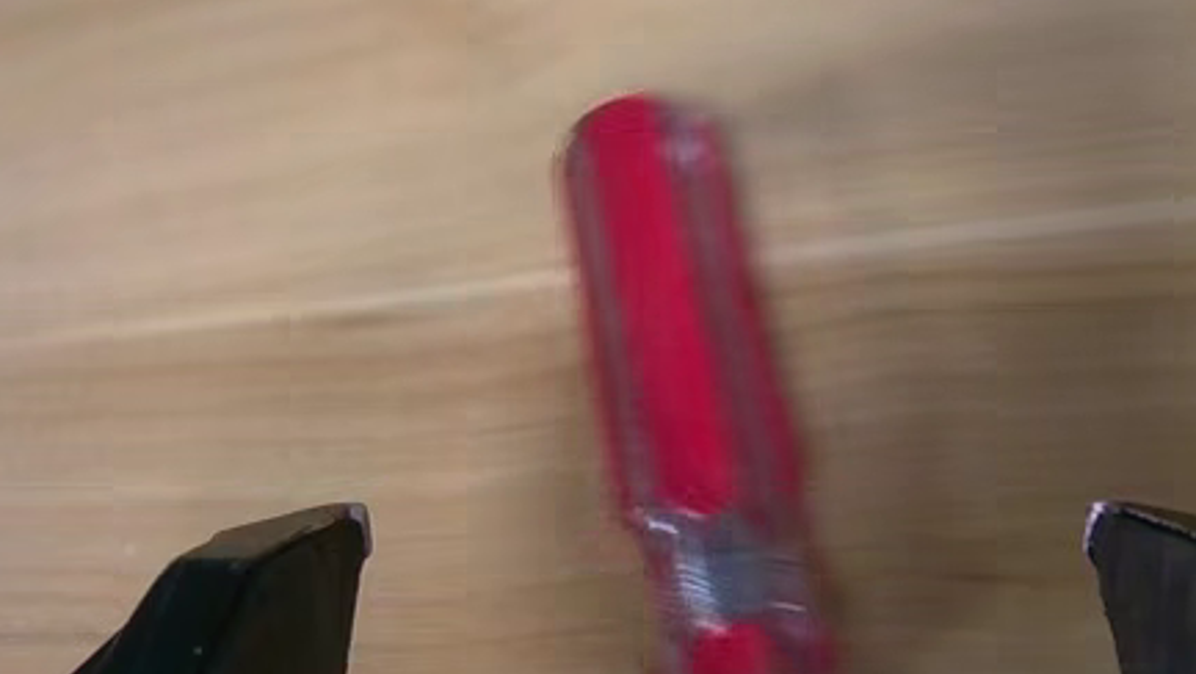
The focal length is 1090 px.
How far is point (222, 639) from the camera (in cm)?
7.0
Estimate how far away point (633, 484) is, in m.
0.135
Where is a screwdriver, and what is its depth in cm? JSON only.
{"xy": [689, 399], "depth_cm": 13.4}
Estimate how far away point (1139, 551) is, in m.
0.094
